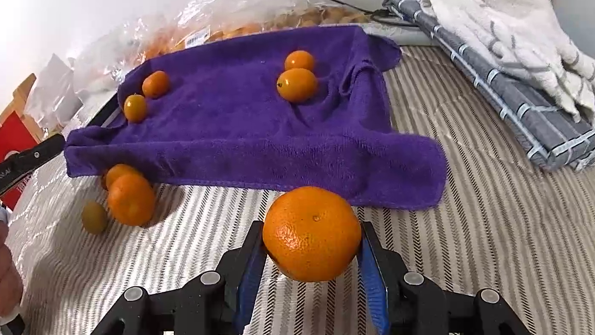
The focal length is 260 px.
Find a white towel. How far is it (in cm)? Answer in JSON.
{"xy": [511, 7], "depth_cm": 16.2}
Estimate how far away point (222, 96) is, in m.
0.267
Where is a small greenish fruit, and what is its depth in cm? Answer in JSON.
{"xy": [94, 218], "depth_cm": 15.9}
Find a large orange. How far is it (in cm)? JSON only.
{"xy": [312, 234], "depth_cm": 9.7}
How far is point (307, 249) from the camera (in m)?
0.095
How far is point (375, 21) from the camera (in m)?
0.314
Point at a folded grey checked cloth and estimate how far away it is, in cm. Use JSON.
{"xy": [520, 93], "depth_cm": 16.1}
